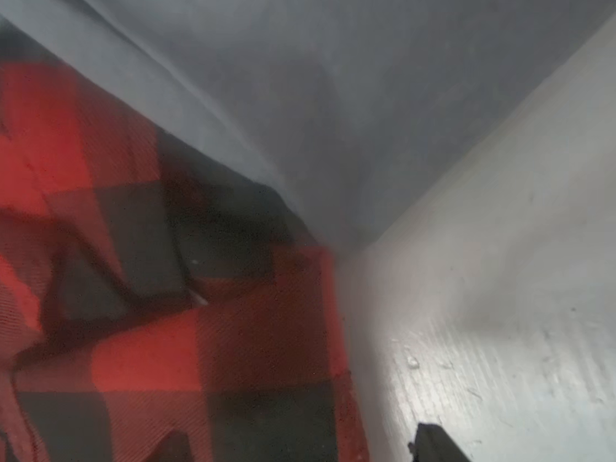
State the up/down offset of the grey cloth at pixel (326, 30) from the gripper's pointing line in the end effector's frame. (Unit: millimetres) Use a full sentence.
Relative to where the jaws point in the wrist view, the grey cloth at pixel (326, 30) is 87 mm up.

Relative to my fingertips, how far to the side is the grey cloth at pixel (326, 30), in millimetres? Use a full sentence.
The side offset from the fingertips to the grey cloth at pixel (326, 30) works out to 11 mm right.

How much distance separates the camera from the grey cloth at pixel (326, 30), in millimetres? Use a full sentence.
From the look of it, the grey cloth at pixel (326, 30) is 88 mm from the camera.

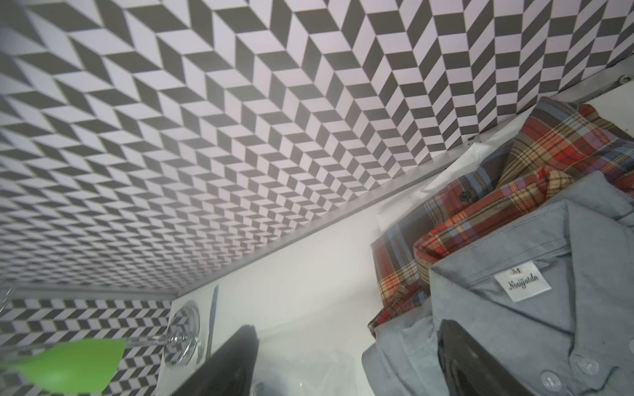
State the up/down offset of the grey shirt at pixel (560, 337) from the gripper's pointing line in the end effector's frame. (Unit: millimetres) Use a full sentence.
Relative to where the jaws point in the wrist view, the grey shirt at pixel (560, 337) is 72 mm down.

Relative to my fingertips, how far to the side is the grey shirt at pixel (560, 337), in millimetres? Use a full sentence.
The side offset from the fingertips to the grey shirt at pixel (560, 337) works out to 176 mm right.

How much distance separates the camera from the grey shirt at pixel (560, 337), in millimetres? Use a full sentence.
From the look of it, the grey shirt at pixel (560, 337) is 167 mm from the camera.

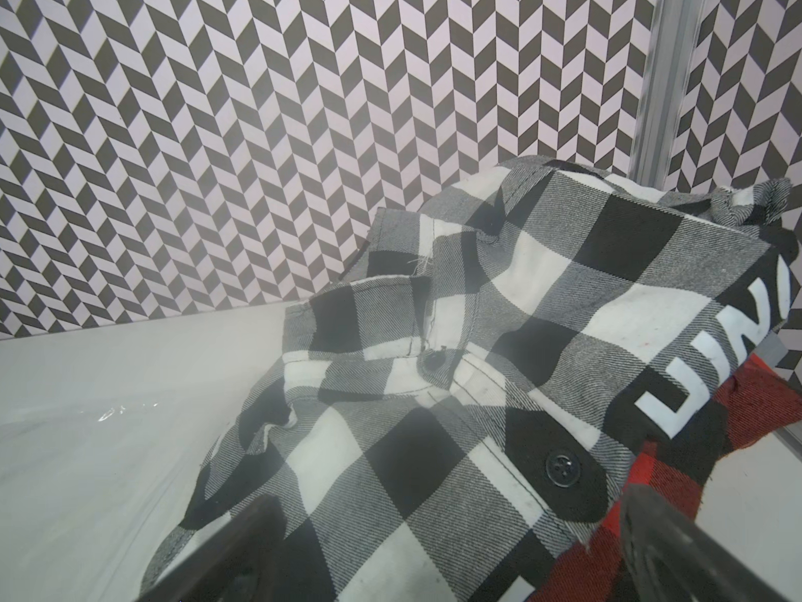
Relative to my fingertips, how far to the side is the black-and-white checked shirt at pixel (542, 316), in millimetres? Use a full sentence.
The side offset from the fingertips to the black-and-white checked shirt at pixel (542, 316) works out to 70 mm right.

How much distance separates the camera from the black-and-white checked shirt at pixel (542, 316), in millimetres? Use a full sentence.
From the look of it, the black-and-white checked shirt at pixel (542, 316) is 195 mm from the camera.

